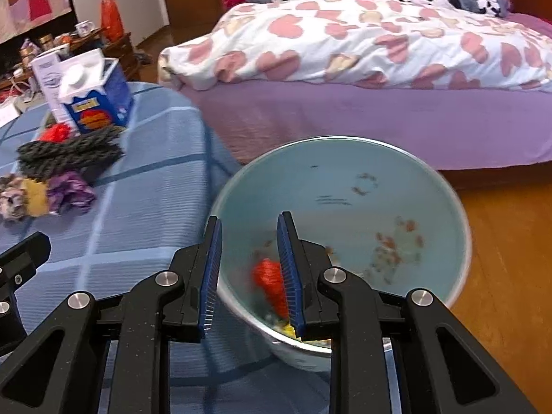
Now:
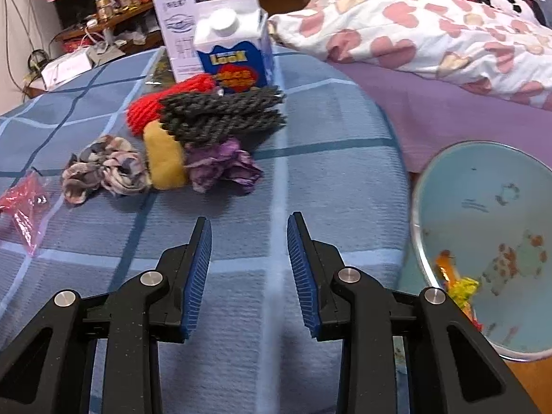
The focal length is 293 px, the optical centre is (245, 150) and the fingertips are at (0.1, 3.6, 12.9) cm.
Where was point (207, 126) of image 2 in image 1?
[42, 166]
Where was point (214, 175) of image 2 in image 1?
[58, 201]
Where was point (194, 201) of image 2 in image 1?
[54, 222]
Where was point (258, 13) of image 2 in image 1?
[102, 64]
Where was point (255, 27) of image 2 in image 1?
[99, 77]
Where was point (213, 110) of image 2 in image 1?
[47, 154]
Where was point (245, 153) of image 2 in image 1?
[77, 181]
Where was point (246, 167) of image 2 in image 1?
[80, 193]
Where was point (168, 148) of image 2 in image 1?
[39, 184]
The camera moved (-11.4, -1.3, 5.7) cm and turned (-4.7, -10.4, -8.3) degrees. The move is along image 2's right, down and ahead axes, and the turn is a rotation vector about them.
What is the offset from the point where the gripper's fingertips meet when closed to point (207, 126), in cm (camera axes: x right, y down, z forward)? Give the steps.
Match in image 1: (42, 166)
Lens distortion: too large to triangulate
Depth by eye ≈ 19.2 cm
Right of the camera = (x - centre x) * depth / focal length = (207 - 245) * 19.2 / 293 = -2.5 cm
Down from the camera = (y - centre y) * depth / focal length = (126 - 150) * 19.2 / 293 = -1.6 cm
From the fingertips = (right, down, depth) - fingertips = (-2.5, -1.6, 19.2) - (0.1, 3.6, 12.9) = (-2.6, -5.2, 6.3) cm
Would the fingertips close on that exact spot? no
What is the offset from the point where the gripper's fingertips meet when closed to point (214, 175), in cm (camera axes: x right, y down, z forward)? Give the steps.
Match in image 1: (58, 201)
Lens distortion: too large to triangulate
Depth by eye ≈ 20.6 cm
Right of the camera = (x - centre x) * depth / focal length = (214 - 245) * 20.6 / 293 = -2.2 cm
Down from the camera = (y - centre y) * depth / focal length = (175 - 150) * 20.6 / 293 = 1.8 cm
From the fingertips = (right, down, depth) - fingertips = (-2.2, 1.8, 20.6) - (0.1, 3.6, 12.9) = (-2.3, -1.8, 7.7) cm
Would the fingertips close on that exact spot? no
